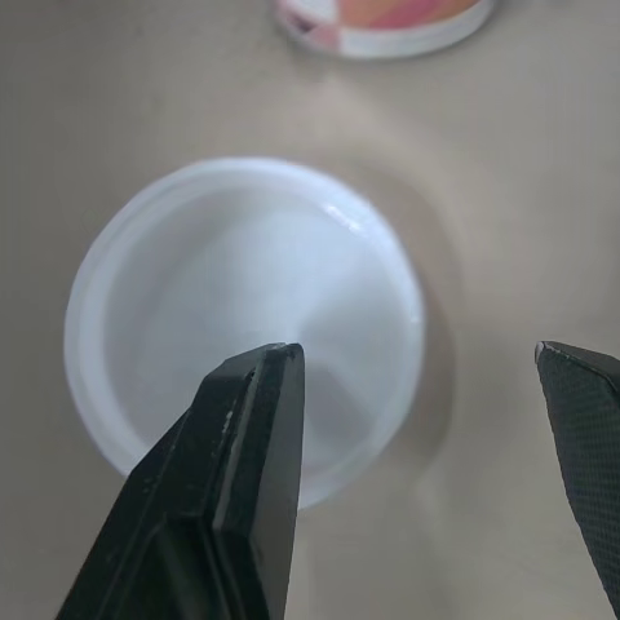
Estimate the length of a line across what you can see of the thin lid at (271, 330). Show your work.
True size ≈ 7.2 cm
Edges: (70, 293), (422, 359)
Size in the image = √((422 − 70)² + (359 − 293)²) = 358 px
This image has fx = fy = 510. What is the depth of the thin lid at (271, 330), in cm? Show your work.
Distance = focal length × true size ÷ size in the image = 510 × 7.2 ÷ 358 = 10.3 cm
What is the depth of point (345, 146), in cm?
11.0
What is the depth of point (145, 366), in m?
0.101
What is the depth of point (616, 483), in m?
0.071
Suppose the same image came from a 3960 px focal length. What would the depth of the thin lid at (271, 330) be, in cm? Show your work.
Distance = focal length × true size ÷ size in the image = 3960 × 7.2 ÷ 358 = 79.6 cm
